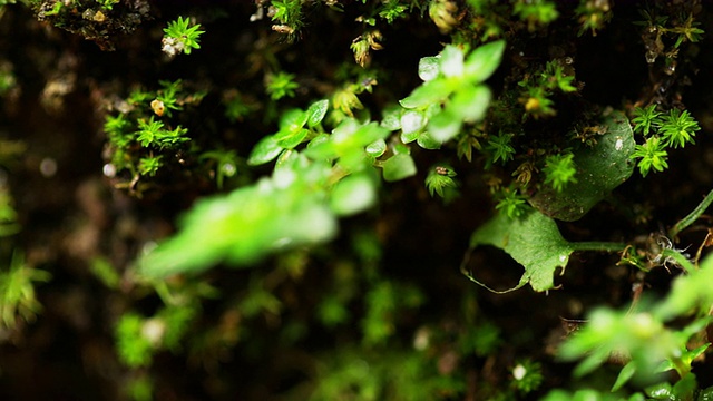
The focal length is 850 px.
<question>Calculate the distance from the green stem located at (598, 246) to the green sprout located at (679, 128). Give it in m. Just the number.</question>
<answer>0.021</answer>
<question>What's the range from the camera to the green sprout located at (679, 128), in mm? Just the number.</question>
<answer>123</answer>
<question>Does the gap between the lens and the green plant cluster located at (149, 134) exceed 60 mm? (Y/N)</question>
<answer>Y</answer>
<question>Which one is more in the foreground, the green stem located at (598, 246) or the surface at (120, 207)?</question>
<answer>green stem located at (598, 246)</answer>
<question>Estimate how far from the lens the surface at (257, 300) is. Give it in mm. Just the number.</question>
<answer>172</answer>
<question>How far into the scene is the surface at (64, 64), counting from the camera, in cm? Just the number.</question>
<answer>14.6</answer>
